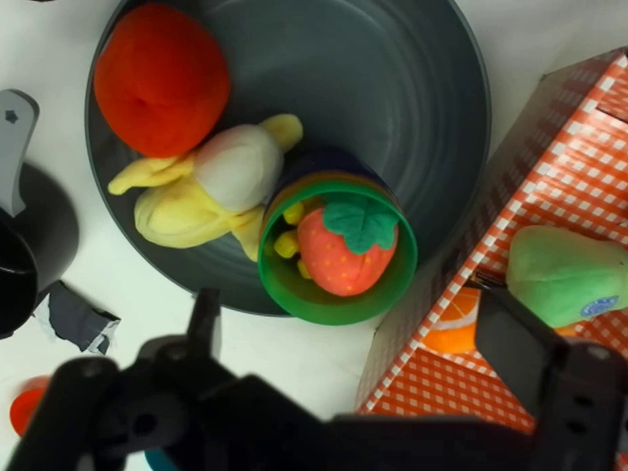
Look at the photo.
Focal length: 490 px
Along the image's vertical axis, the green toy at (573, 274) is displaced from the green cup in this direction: down.
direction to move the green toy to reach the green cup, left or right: left
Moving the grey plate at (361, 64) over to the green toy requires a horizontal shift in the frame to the right.
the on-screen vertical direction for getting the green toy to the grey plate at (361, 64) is up
